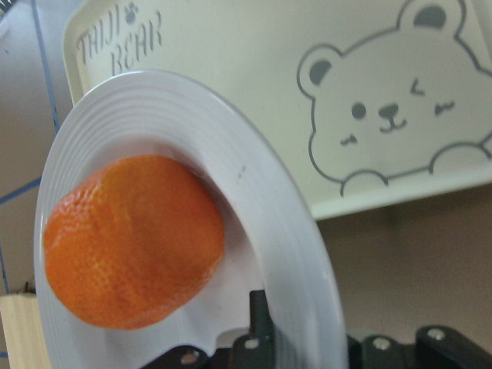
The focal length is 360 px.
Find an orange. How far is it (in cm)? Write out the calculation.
Location: (134, 238)
Edge pixels: (60, 299), (204, 187)
Apparent size = √((204 - 60)² + (299 - 187)²) = 182 px
Physical size ≈ 7.8 cm
Depth = focal length × physical size / apparent size = 360 × 7.8 / 182 = 15.4 cm
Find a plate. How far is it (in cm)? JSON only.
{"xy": [151, 111], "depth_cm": 14.8}
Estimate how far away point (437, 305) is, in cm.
21.2
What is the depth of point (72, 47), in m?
0.397
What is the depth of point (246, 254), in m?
0.164
